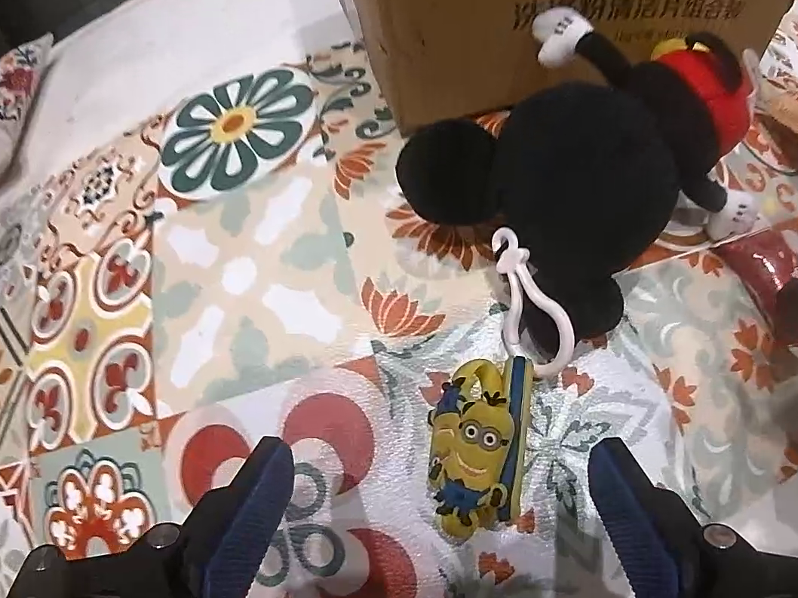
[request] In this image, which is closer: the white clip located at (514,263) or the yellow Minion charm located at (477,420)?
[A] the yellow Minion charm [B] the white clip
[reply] [A] the yellow Minion charm
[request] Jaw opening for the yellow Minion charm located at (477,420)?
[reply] 2.8 cm
